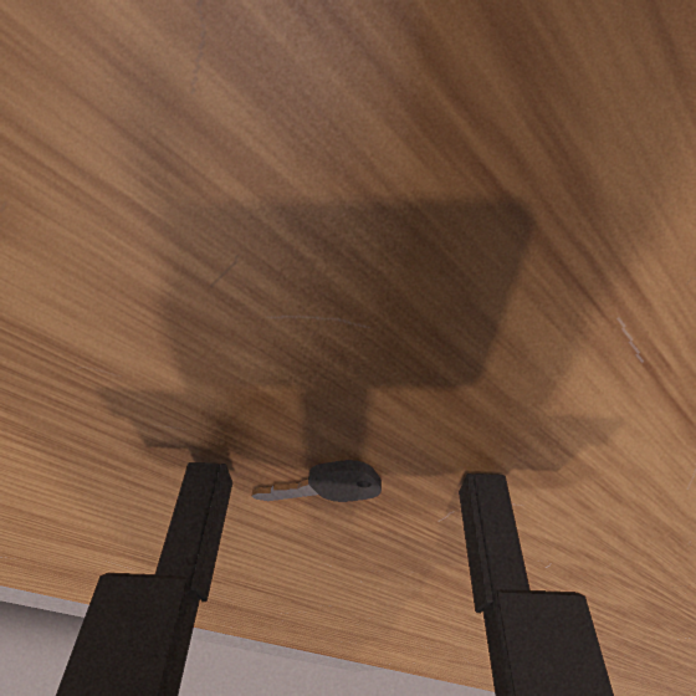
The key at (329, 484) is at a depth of 0.124 m.
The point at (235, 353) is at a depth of 0.089 m.
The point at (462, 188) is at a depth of 0.061 m.
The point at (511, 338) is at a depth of 0.082 m.
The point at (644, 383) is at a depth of 0.089 m.
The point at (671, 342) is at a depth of 0.081 m.
